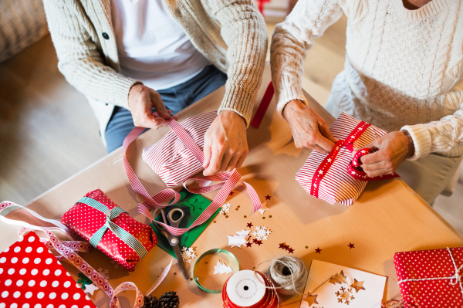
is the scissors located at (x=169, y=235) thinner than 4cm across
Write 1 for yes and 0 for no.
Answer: 0
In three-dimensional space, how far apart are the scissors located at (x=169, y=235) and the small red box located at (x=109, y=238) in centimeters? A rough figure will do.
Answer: 14
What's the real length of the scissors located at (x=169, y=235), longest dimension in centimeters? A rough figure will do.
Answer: 17
